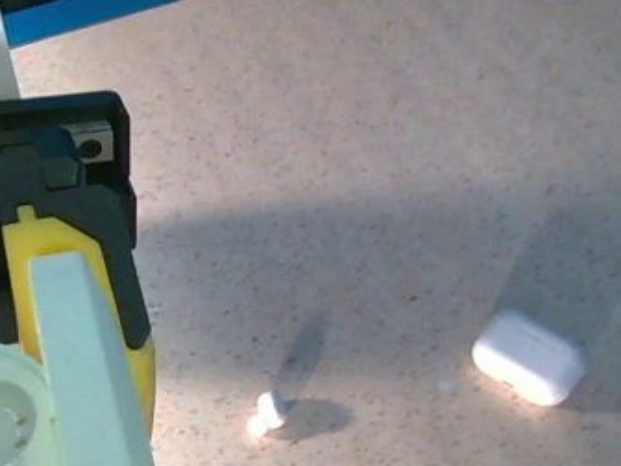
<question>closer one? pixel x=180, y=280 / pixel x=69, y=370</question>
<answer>pixel x=69, y=370</answer>
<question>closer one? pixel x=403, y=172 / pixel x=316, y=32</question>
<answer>pixel x=403, y=172</answer>
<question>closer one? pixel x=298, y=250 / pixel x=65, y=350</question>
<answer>pixel x=65, y=350</answer>
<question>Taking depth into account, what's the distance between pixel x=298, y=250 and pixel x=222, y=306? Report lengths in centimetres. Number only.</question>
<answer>6.7</answer>
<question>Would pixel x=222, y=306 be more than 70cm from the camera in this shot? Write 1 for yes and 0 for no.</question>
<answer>0</answer>
